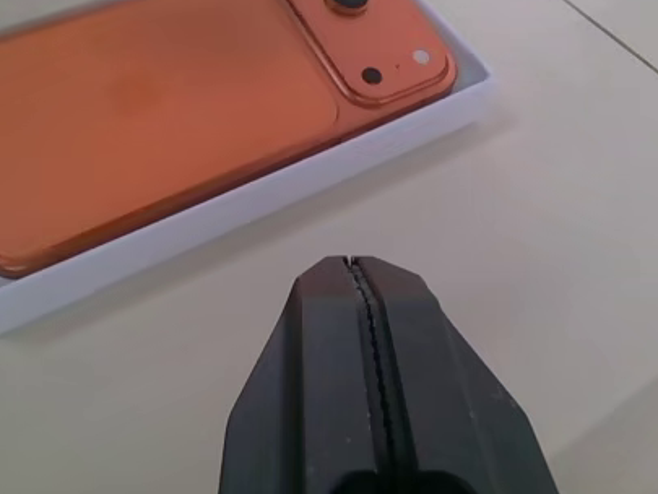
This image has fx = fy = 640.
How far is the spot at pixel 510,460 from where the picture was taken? Roughly 2.5 inches.
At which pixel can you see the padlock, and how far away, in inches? Padlock not visible.
